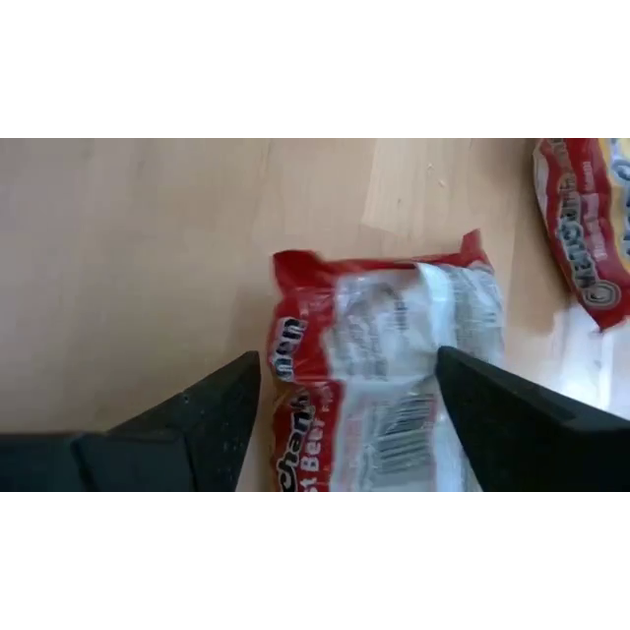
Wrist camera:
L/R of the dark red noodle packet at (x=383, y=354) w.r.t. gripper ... right
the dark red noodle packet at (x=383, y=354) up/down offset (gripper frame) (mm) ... up 9
